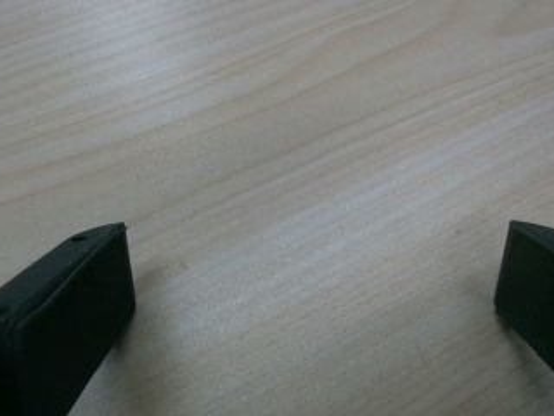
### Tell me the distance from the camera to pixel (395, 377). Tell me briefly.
Estimated at 10cm.

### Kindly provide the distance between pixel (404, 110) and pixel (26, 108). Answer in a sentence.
The distance is about 13cm.

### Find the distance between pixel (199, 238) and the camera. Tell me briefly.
Looks like 11cm.

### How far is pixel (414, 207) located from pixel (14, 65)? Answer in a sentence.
That's roughly 15cm.

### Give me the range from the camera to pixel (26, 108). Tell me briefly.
13cm.

